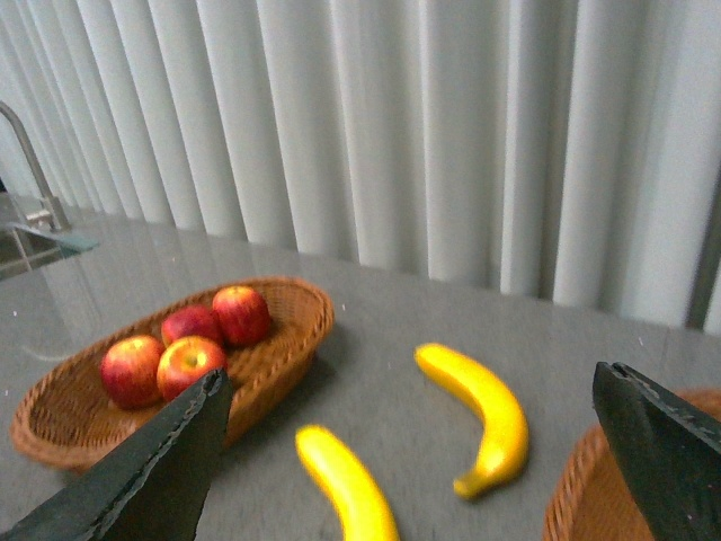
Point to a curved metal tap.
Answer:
[27,152]

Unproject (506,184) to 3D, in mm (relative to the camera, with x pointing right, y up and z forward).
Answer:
(198, 125, 609)

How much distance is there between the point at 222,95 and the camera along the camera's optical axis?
759 millimetres

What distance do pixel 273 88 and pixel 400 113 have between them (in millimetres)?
214

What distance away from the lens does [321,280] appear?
688mm

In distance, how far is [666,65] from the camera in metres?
0.469

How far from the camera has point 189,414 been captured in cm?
8.2

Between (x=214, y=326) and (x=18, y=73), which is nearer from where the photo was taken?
(x=214, y=326)

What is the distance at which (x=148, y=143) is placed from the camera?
937 millimetres

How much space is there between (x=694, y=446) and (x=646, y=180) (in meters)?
0.561

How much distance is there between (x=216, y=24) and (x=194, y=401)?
78.0 centimetres

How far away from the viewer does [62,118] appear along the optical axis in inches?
41.80

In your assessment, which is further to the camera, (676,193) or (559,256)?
(559,256)

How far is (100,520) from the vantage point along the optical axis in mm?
61

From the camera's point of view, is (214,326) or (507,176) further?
(507,176)

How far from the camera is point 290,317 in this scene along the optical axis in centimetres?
55.2

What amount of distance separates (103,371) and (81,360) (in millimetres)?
47

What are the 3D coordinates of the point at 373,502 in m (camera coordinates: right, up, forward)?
(0.008, -0.150, 0.296)
